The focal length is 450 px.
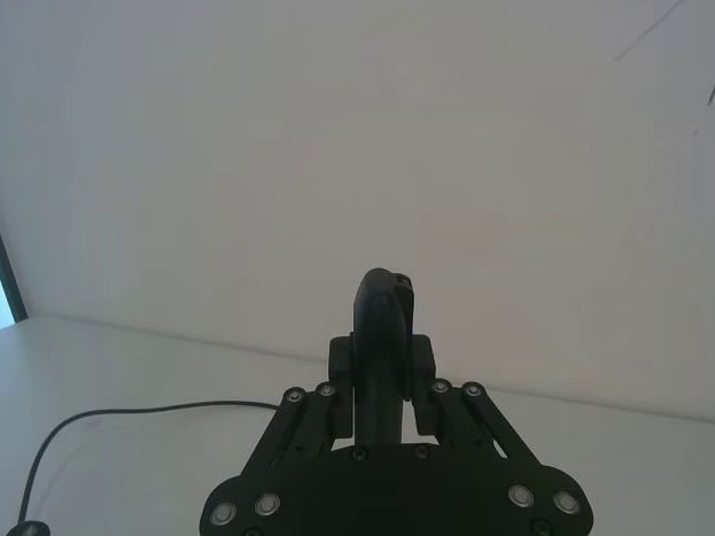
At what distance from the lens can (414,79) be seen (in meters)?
0.44

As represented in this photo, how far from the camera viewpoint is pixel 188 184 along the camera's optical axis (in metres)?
0.59

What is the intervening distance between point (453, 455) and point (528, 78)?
0.39 metres

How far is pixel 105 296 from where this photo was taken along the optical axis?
0.74m

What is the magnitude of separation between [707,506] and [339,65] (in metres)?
0.51

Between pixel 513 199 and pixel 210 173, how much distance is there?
0.37 meters

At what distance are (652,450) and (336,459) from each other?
1.376ft

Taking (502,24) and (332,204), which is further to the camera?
(332,204)

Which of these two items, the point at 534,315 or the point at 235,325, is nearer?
the point at 534,315

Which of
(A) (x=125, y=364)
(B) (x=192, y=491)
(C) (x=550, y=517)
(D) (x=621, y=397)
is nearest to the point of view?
(C) (x=550, y=517)

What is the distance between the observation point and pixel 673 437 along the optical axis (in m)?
0.42

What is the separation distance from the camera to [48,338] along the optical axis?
2.283 feet

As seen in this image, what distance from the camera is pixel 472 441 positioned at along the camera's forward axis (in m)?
0.13

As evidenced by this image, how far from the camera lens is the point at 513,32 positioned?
400mm

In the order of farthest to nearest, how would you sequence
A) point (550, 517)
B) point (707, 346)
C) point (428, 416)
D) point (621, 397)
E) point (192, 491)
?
point (621, 397) > point (707, 346) > point (192, 491) > point (428, 416) > point (550, 517)

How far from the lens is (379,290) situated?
0.514 ft

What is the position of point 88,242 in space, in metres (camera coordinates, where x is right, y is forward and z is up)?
(-0.418, 0.702, 0.039)

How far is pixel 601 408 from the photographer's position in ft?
1.56

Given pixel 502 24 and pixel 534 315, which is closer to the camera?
pixel 502 24

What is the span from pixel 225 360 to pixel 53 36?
475 mm

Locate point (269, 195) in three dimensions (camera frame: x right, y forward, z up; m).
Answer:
(-0.108, 0.553, 0.088)

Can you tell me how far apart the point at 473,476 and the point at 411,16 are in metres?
0.43

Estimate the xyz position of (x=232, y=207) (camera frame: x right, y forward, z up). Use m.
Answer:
(-0.160, 0.579, 0.078)
